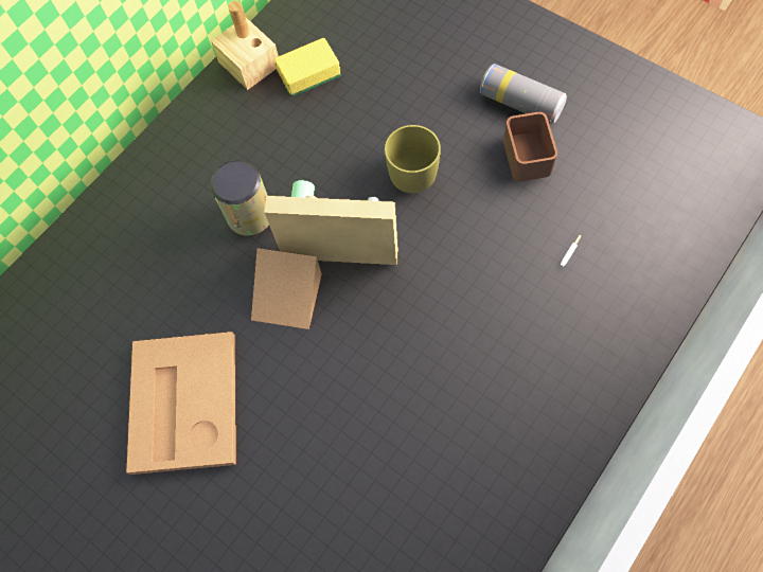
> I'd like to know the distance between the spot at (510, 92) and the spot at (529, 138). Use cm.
8 centimetres
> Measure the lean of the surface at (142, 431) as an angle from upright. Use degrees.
90 deg
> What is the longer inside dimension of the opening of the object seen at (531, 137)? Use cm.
8 centimetres
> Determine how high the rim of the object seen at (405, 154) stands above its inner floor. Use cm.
7 centimetres
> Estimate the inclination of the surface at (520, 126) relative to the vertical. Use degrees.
0 deg
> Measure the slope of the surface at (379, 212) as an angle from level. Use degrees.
1 deg
